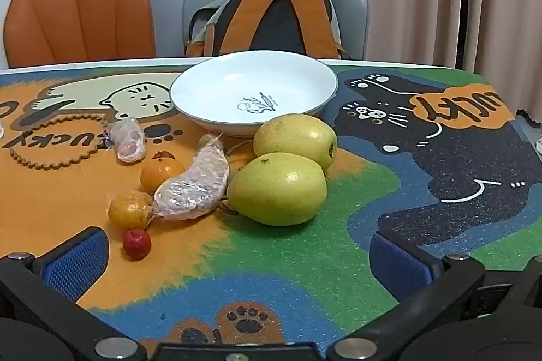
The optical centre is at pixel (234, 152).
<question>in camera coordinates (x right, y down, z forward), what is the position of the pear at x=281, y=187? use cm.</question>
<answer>(3.5, 4.5, 32.4)</answer>
